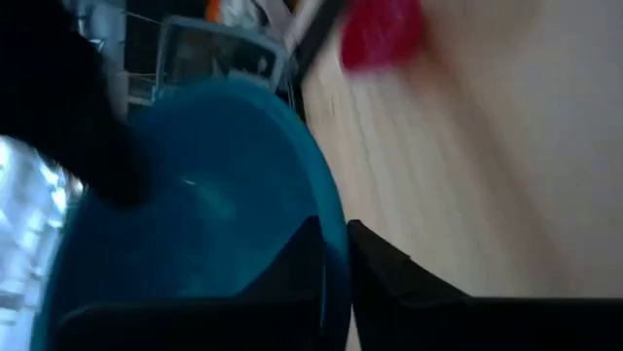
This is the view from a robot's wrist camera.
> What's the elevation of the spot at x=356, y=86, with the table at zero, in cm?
approximately 0.0 cm
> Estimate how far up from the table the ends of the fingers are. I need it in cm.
approximately 16.7 cm
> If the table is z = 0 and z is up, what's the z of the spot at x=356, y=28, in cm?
approximately 4.0 cm
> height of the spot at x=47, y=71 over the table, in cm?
approximately 27.1 cm
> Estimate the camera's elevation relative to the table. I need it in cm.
approximately 22.9 cm
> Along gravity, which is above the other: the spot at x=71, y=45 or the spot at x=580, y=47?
the spot at x=71, y=45
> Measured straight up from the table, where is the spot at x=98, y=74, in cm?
approximately 25.4 cm
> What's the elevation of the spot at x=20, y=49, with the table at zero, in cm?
approximately 27.6 cm
